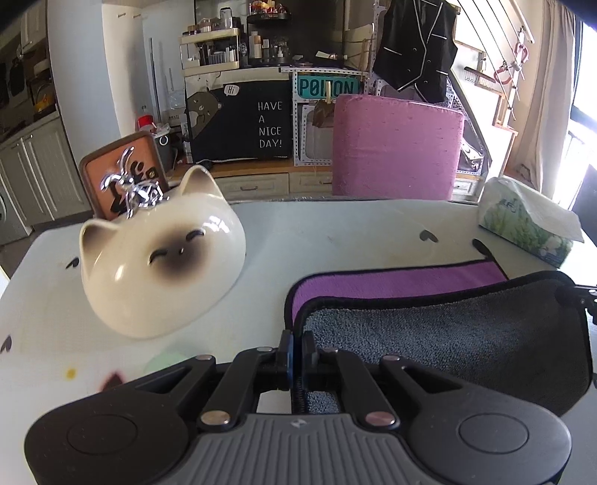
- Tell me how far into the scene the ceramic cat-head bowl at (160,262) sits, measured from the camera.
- ~19.9 cm
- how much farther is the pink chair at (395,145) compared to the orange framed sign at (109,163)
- ~106.0 cm
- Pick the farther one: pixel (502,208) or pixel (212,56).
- Pixel (212,56)
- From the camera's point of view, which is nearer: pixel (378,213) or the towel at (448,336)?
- The towel at (448,336)
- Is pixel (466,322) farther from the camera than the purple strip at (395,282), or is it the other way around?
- The purple strip at (395,282)
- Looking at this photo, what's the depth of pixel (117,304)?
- ~20.1 cm
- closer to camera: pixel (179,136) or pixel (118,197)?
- Pixel (118,197)
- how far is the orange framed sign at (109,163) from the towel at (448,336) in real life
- ~33.1 cm
